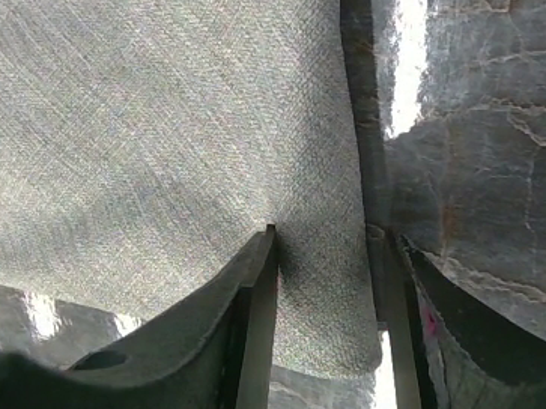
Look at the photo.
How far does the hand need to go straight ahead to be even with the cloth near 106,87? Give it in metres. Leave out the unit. 0.049
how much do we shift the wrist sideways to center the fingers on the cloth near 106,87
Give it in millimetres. 67 left
